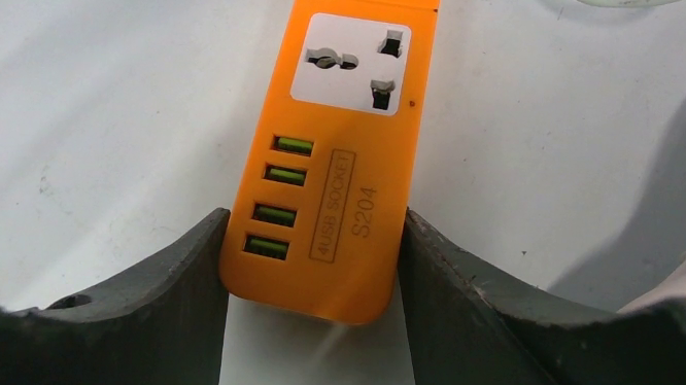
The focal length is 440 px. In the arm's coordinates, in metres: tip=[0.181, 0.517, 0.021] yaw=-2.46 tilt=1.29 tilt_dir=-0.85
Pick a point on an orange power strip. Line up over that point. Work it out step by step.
Orange power strip: pixel (308, 260)
Going straight down, the gripper lands at: (315, 221)
Error right in the image ≈ 0.002 m
Error up in the image ≈ -0.018 m
Image right, in the arm's axes = (cos(yaw), sin(yaw)) = (cos(-2.46), sin(-2.46)) = (-0.777, -0.630)
Image up, in the arm's axes = (-sin(yaw), cos(yaw)) = (0.630, -0.777)
Move = error right * image right + error up * image up = 0.002 * (-0.777, -0.630) + (-0.018) * (0.630, -0.777) = (-0.013, 0.013) m
New position = tip + move = (0.181, 0.517) + (-0.013, 0.013) = (0.168, 0.530) m
Length of the move = sqrt((-0.013)^2 + 0.013^2) = 0.018 m
Lined up before moving (within 0.02 m)? 0.018 < 0.02, so yes
